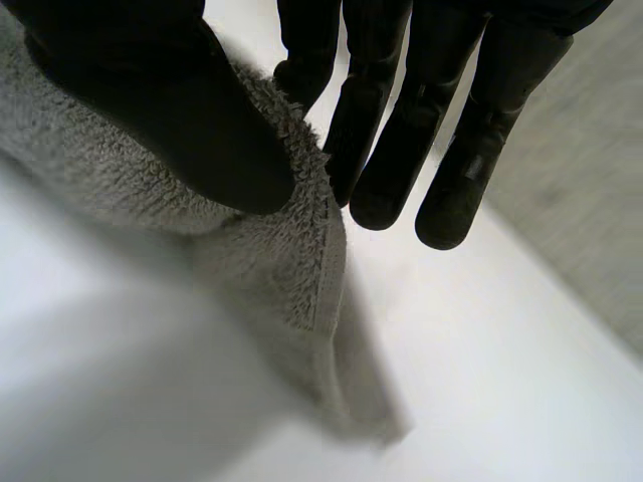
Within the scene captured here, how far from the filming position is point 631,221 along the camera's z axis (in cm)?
49.7

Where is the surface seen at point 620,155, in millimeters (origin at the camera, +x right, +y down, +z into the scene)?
(381, -104, 493)

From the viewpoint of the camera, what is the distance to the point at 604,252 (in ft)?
1.71

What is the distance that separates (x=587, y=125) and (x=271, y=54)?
43.0cm

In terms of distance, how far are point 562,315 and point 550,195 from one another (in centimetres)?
17.1

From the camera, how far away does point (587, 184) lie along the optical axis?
1.700 feet

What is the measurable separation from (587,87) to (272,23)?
46.8 cm

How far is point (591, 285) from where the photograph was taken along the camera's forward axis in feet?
1.75

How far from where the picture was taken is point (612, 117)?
0.49 meters

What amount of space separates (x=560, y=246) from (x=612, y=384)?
0.621 feet

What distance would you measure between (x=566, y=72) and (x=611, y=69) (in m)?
0.05

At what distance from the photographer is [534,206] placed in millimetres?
560

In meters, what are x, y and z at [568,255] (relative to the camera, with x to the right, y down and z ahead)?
(0.347, 0.025, 0.545)

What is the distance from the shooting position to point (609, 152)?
0.50 m

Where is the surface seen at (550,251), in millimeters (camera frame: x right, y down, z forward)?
(329, 20, 558)

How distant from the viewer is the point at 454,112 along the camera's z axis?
0.60 metres

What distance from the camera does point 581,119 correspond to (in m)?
0.51

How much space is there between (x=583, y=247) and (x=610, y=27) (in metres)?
0.28
